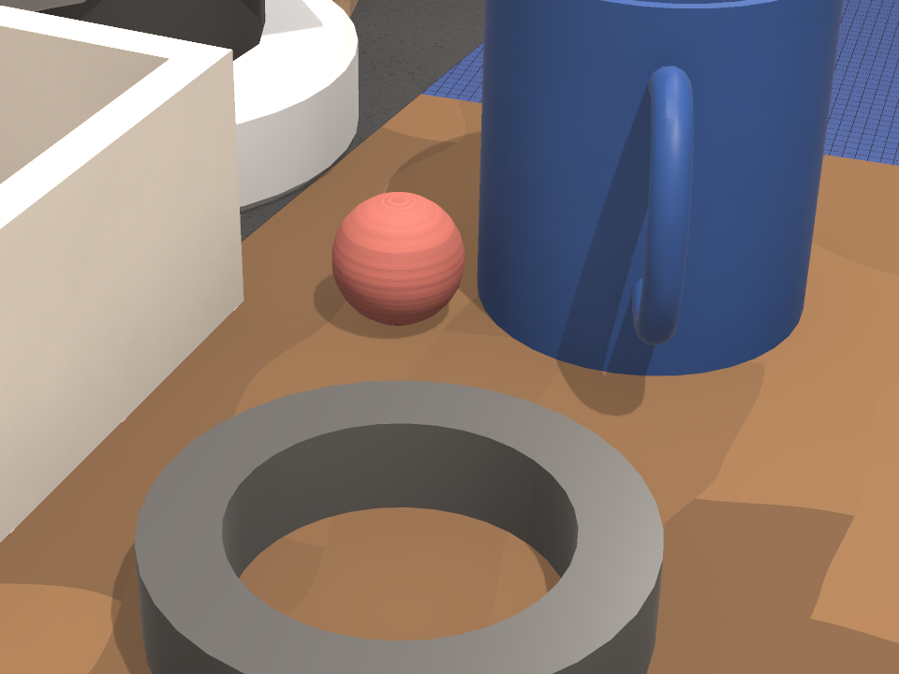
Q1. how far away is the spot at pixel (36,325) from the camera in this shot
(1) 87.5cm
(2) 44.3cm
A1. 2

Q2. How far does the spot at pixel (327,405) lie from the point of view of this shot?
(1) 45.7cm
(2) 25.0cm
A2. 1

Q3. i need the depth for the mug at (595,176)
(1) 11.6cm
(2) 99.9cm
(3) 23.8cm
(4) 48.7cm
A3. 4

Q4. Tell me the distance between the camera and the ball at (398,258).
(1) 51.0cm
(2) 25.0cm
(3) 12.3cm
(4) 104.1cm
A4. 1

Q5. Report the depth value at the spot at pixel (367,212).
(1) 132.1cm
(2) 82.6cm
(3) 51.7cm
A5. 3

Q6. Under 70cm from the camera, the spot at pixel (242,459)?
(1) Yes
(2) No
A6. 1

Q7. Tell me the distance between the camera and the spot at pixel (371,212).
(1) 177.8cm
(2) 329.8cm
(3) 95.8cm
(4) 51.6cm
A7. 4

